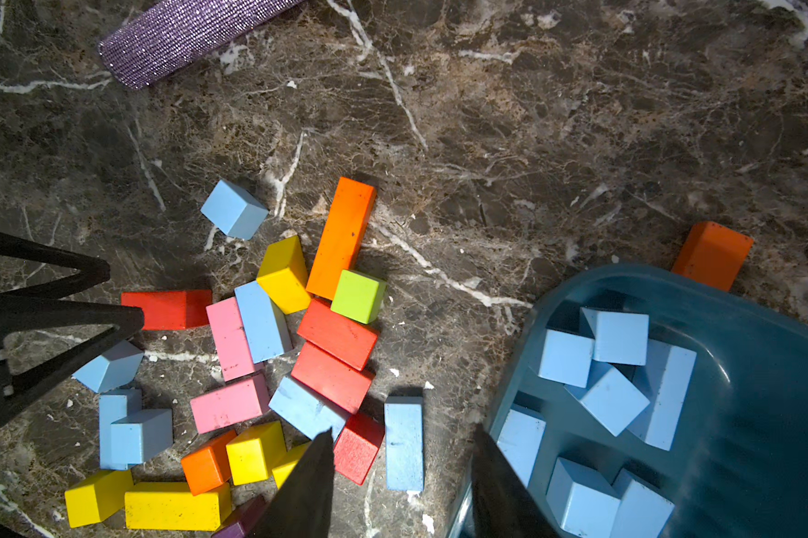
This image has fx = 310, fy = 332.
<question>Robot, how far forward along the gripper's axis is the blue block at (x=404, y=432) from your fingertips (inches)?</question>
<answer>3.7</answer>
<question>How far is the orange block at (x=355, y=196) from my fingertips (inches)?</question>
<answer>7.1</answer>
<question>From the wrist camera view, how far is the red-orange block at (x=175, y=308) from the fingertips (inches)?</question>
<answer>9.1</answer>
<question>Sideways move to line up with the blue block at (x=404, y=432), please. In inches, please. Positive means right.</question>
<answer>0.1</answer>
